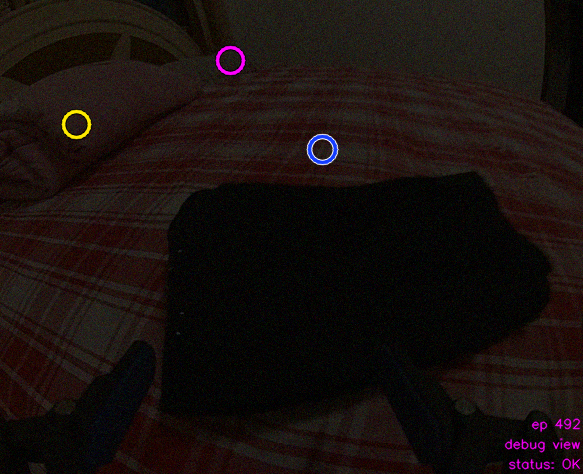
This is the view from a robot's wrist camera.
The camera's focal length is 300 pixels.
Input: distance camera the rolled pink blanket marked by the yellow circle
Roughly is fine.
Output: 38 cm
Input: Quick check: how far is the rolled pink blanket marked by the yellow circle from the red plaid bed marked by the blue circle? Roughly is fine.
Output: 40 cm
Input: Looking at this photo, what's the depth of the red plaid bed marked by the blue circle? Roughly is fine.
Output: 42 cm
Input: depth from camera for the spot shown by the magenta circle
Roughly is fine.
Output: 112 cm
